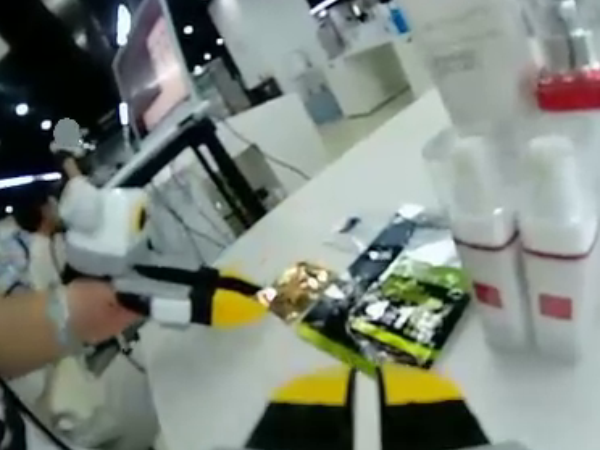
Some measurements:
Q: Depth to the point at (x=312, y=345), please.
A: It's about 244 millimetres away.
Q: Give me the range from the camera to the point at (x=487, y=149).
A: Roughly 102 millimetres.
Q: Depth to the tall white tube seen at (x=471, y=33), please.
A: Roughly 111 millimetres from the viewpoint.
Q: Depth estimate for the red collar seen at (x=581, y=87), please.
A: Approximately 80 millimetres.
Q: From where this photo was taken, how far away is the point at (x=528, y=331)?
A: It's roughly 130 millimetres from the lens.
